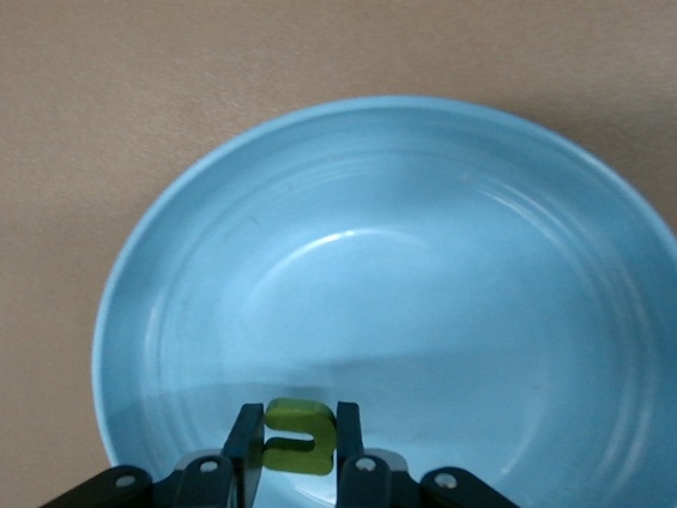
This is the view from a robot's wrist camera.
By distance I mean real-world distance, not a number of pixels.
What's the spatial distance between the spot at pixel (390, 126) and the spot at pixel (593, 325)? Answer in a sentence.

The vector from the spot at pixel (390, 126) to the spot at pixel (593, 325) has a length of 9 centimeters.

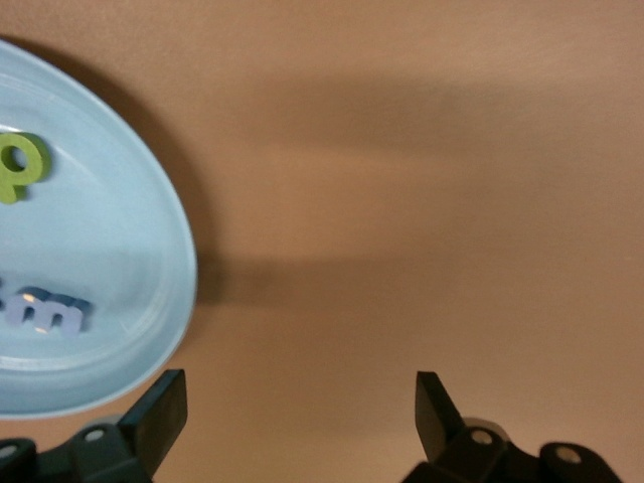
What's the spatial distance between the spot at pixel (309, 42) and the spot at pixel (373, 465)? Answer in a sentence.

The vector from the spot at pixel (309, 42) to the spot at pixel (373, 465) has a length of 31 centimeters.

